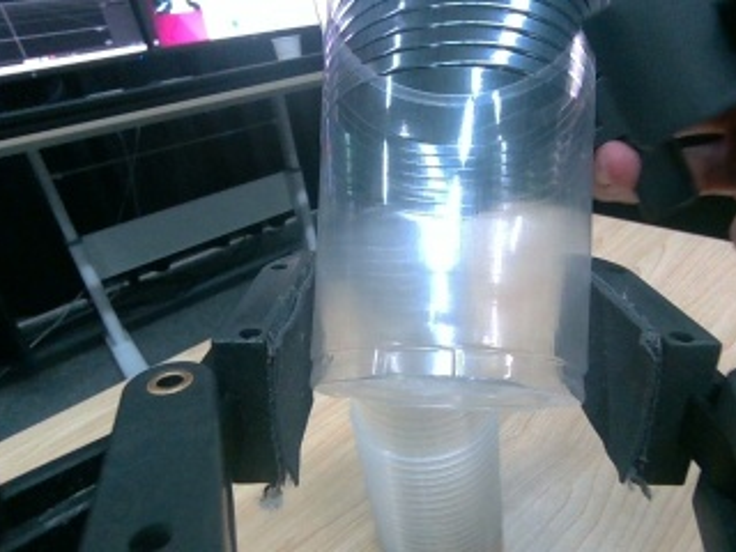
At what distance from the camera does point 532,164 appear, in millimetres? ~79 millimetres
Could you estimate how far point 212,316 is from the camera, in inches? ~70 inches
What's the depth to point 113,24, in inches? ~59 inches
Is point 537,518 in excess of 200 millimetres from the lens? Yes
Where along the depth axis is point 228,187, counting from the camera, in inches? ~74 inches
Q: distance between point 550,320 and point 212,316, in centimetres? ~179 centimetres
